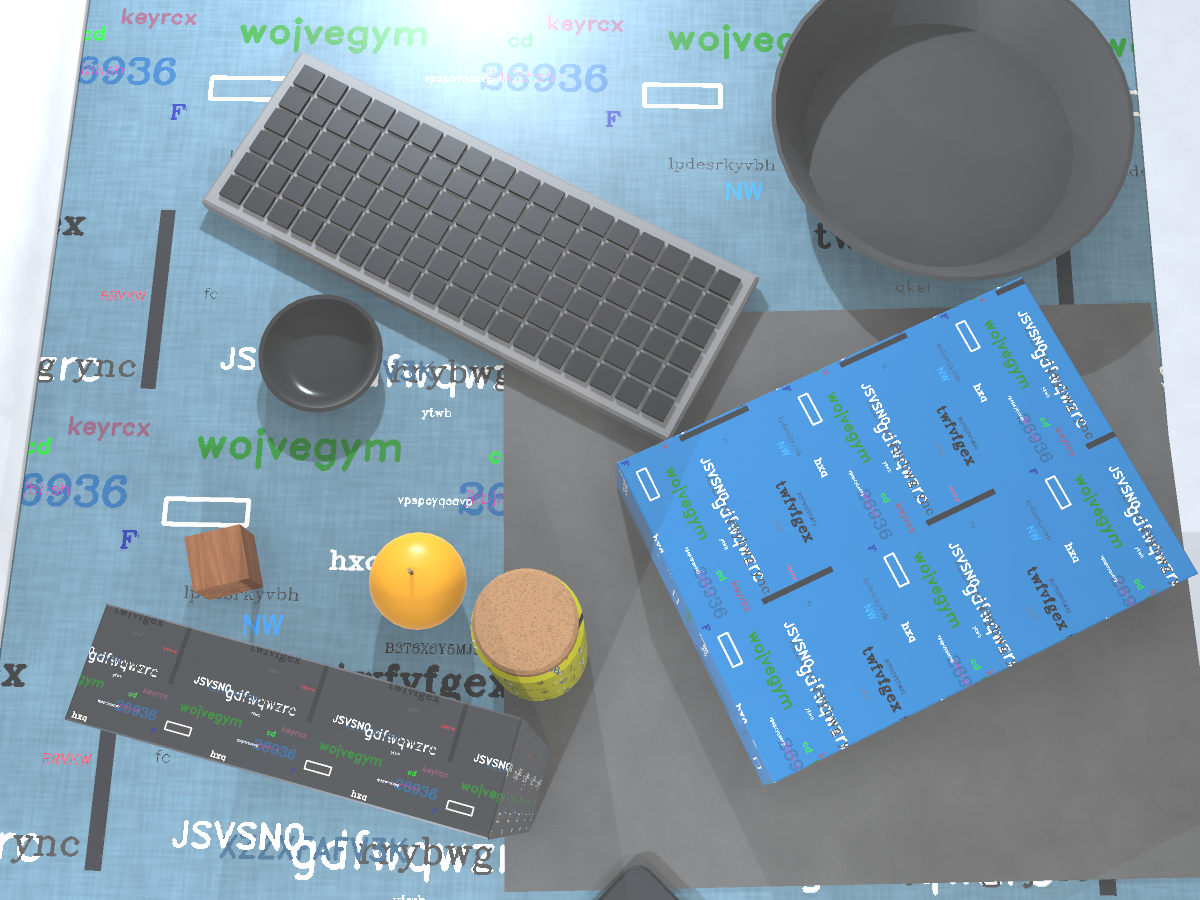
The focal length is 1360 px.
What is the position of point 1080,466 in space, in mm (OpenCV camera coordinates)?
(290, 10, 820)

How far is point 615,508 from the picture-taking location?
2.877ft

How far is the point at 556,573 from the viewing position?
86.6 cm

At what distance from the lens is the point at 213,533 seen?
841 millimetres

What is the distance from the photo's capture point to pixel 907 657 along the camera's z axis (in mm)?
791

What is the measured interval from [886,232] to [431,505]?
0.357m

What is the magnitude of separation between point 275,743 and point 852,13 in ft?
2.126

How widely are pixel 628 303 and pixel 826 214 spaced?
0.478 ft

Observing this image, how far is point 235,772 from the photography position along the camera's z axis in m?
0.837

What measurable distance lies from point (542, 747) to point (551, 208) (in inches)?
14.44

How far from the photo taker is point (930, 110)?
94.6 cm

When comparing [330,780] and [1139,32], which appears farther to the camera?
[1139,32]

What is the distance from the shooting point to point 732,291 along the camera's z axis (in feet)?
2.943

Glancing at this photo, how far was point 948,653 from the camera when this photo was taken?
0.791 meters

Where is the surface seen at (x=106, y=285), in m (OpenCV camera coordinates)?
(-0.335, -0.112, 0.922)

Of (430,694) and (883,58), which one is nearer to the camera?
(430,694)

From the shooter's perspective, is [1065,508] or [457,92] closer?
[1065,508]
